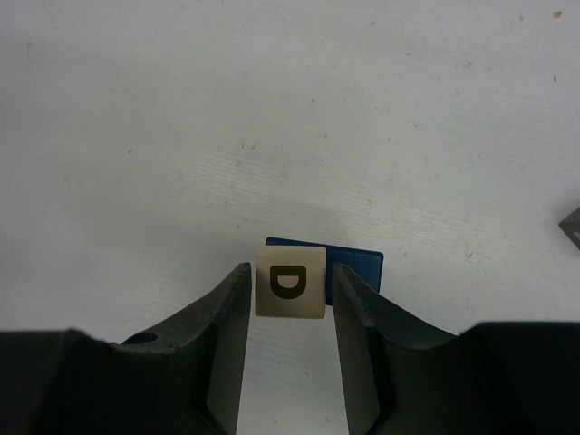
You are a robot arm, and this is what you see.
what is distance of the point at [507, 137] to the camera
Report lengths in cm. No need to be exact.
About 24cm.

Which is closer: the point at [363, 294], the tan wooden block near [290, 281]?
The point at [363, 294].

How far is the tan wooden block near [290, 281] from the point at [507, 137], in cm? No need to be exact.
About 19cm.

